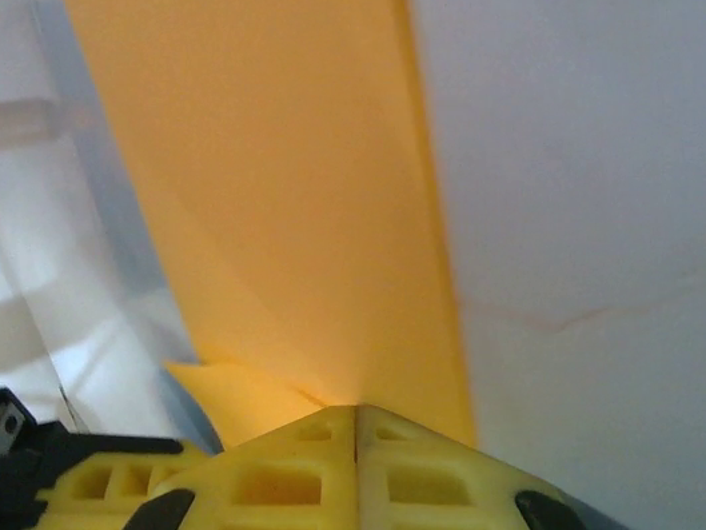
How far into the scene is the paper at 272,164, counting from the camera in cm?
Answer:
About 8.6 cm
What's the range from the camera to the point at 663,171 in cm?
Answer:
About 4.2 cm
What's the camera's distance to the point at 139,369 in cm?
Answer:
About 24.9 cm
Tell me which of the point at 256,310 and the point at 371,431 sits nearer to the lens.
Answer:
The point at 371,431
